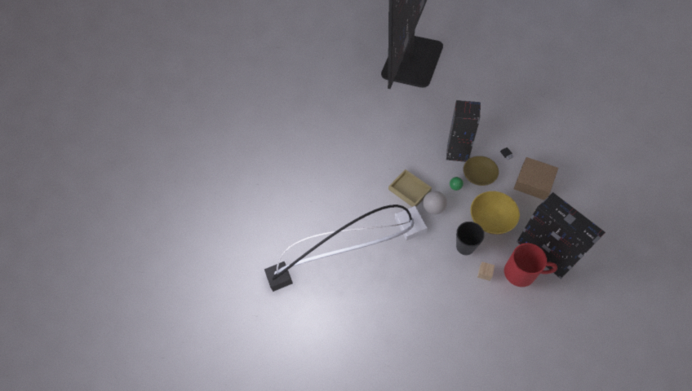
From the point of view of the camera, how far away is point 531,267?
1297 mm

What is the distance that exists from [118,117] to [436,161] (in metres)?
1.072

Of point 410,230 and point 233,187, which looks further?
point 233,187

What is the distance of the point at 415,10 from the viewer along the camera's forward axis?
147.1 cm

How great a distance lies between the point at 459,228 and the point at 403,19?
59.2cm

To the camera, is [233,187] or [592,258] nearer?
[592,258]

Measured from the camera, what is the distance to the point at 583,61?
163.4 centimetres

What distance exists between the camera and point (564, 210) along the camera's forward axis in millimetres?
1148

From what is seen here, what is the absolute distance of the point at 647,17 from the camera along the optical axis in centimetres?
171.1

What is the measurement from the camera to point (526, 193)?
1.406 meters

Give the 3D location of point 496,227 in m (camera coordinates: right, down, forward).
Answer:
(0.420, 0.090, 1.359)

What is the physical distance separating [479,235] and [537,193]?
0.238m

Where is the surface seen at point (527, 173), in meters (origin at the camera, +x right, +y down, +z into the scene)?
(0.517, -0.064, 1.389)

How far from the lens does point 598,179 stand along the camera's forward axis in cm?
141.6

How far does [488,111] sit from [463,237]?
46.3 centimetres

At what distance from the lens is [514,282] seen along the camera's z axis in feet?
4.155

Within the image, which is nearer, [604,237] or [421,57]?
[604,237]
